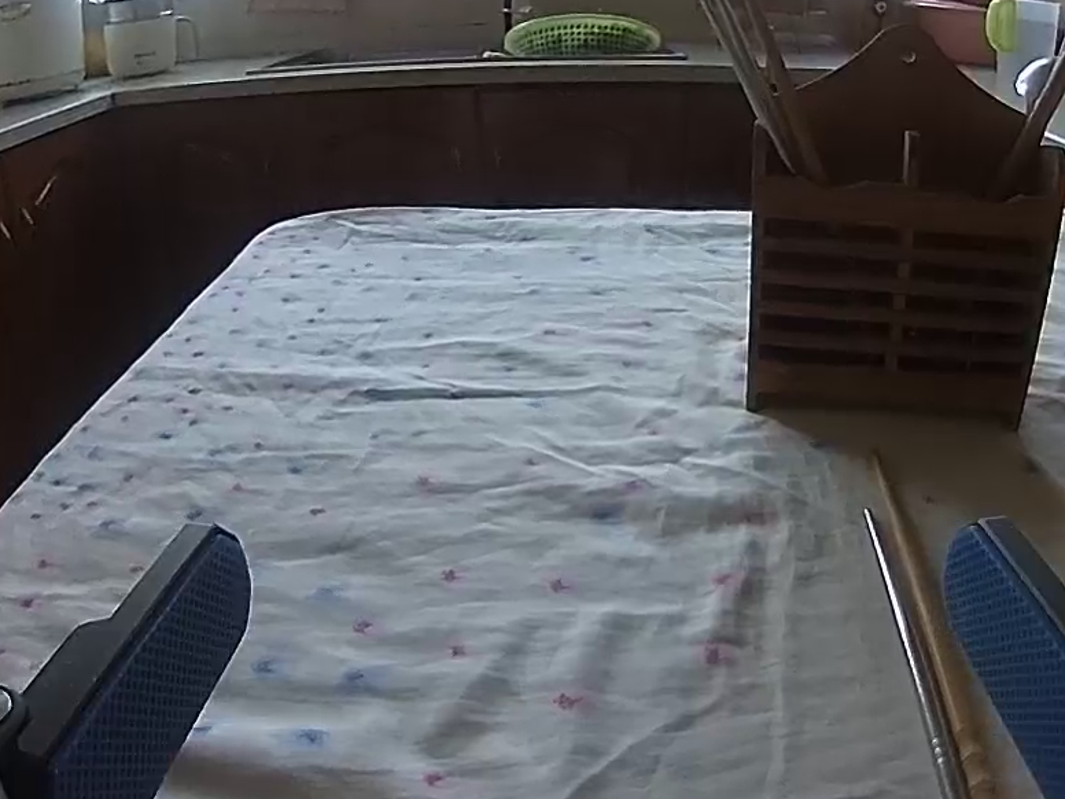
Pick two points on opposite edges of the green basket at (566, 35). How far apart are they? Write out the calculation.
Actual span: about 28.1 cm
Edges: (505, 38), (657, 32)
Span in the image = sqrt((657 - 505)^2 + (38 - 32)^2) = 152 px
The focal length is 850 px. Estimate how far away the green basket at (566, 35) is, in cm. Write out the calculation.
Distance = focal length * actual span / span in the image = 850 * 28.1 / 152 = 157.1 cm
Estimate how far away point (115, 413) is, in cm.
38.0
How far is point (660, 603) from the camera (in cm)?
27.3
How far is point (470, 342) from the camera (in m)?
0.47
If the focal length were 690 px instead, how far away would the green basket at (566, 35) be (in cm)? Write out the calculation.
Distance = focal length * actual span / span in the image = 690 * 28.1 / 152 = 127.6 cm
